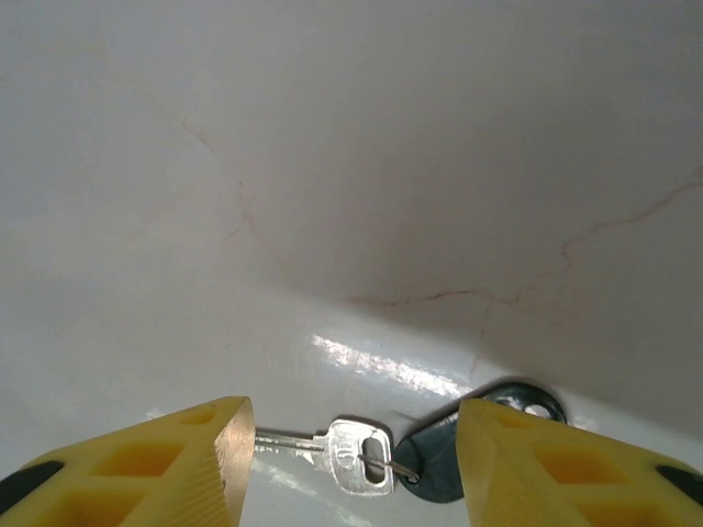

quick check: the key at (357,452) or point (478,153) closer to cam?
Point (478,153).
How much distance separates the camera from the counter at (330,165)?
11.1 cm.
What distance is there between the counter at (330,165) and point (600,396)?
8.5 cm.
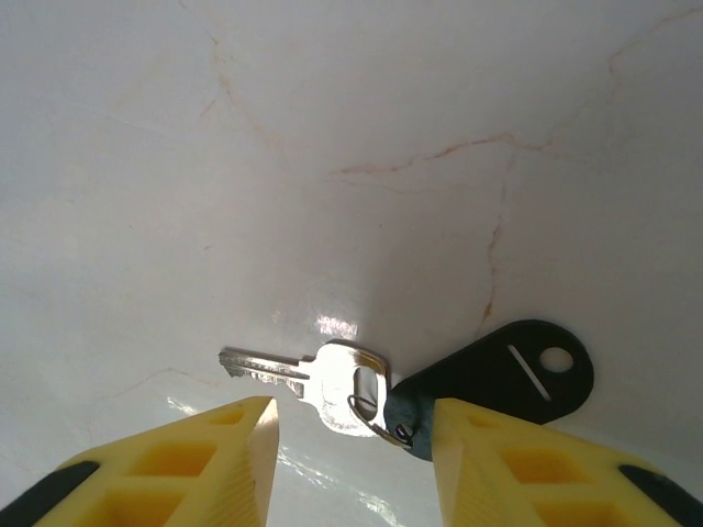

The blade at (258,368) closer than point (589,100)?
No.
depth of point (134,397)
15.2 cm.
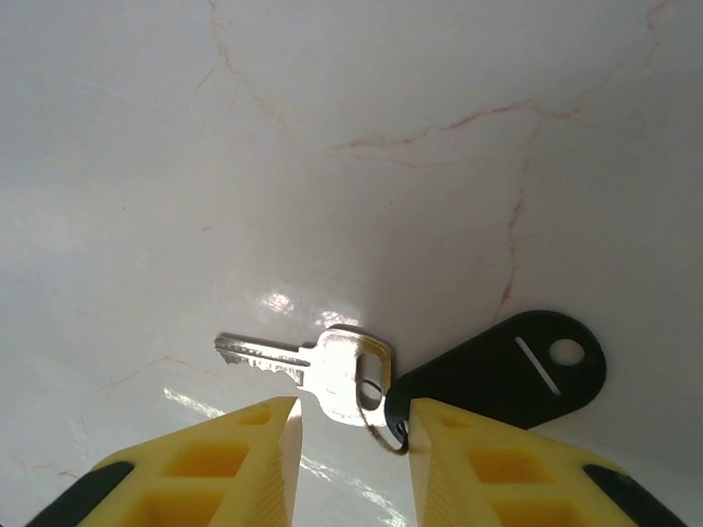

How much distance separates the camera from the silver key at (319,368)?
10.9 cm.
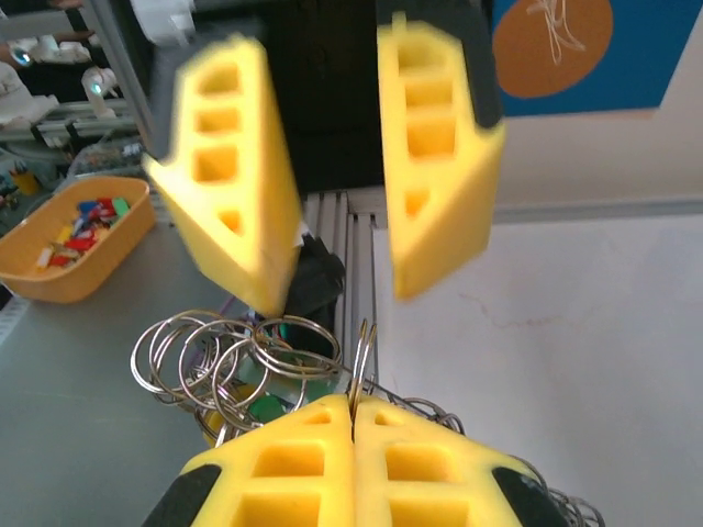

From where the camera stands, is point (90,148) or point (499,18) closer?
Point (499,18).
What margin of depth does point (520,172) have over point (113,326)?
15.5 cm.
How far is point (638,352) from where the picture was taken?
49.9 cm.
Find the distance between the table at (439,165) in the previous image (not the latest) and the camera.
8.4 cm.
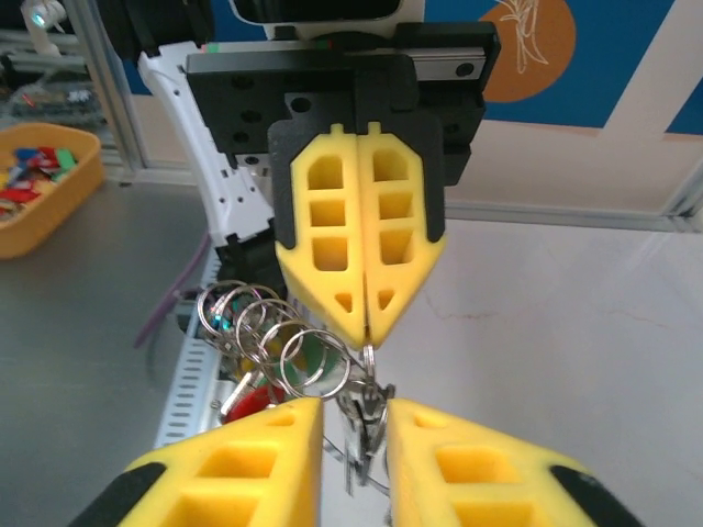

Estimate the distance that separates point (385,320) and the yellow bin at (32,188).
74.0 cm.
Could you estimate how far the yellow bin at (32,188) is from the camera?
65.7 cm.
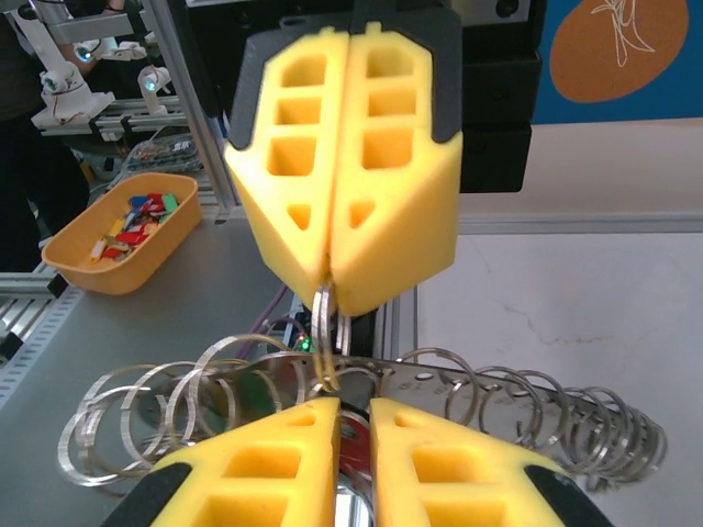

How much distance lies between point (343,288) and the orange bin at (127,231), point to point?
76.0 cm.
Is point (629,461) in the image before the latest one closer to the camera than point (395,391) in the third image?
No.
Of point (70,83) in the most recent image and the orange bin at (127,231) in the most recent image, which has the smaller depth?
The orange bin at (127,231) in the most recent image.
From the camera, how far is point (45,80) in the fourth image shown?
106.7 cm.
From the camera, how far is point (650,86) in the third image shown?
6.8 cm.
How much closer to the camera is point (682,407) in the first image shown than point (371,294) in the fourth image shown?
50.6 cm.
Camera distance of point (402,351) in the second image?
10.3 cm.
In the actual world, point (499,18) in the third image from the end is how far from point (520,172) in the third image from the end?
26.1 cm.
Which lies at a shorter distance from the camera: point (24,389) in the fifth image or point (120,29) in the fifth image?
Point (120,29) in the fifth image.
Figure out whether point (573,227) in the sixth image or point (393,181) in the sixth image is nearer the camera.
Point (393,181) in the sixth image.
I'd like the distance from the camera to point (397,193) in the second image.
9.4 cm.
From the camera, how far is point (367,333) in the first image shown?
11.8 cm.
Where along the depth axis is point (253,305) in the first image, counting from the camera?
13.0 cm.
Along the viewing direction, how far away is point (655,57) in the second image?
7.0 cm.
